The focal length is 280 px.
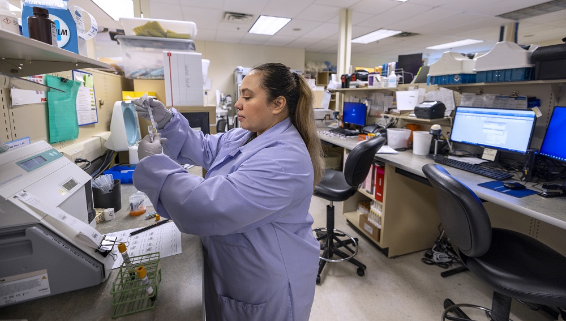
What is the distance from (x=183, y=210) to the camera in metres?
0.70

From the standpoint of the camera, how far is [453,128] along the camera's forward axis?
7.02 feet

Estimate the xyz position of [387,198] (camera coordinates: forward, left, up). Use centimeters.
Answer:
(217, -81, -29)

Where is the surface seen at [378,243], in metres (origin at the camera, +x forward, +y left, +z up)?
(2.31, -0.79, -0.69)

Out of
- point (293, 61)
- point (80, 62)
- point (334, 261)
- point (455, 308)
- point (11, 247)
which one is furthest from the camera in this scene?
point (293, 61)

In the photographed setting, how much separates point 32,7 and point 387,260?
8.08ft

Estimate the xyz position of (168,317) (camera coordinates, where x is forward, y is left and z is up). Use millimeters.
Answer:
(675, 278, -381)

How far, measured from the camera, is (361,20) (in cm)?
500

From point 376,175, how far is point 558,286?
4.33ft

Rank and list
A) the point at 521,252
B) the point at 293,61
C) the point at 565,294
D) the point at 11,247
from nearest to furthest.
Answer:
the point at 11,247, the point at 565,294, the point at 521,252, the point at 293,61

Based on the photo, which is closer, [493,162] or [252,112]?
[252,112]

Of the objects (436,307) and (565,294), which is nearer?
(565,294)

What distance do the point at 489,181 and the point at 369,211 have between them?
1.06 meters

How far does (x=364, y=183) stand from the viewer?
2508 mm

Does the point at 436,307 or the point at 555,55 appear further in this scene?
the point at 436,307

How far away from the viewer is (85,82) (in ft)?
5.61

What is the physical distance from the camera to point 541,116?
1.74 m

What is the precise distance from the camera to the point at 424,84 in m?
2.52

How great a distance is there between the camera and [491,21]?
16.7ft

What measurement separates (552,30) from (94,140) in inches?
327

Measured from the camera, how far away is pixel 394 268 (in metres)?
2.15

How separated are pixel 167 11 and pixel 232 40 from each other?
2554mm

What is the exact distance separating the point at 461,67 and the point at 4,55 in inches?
92.9
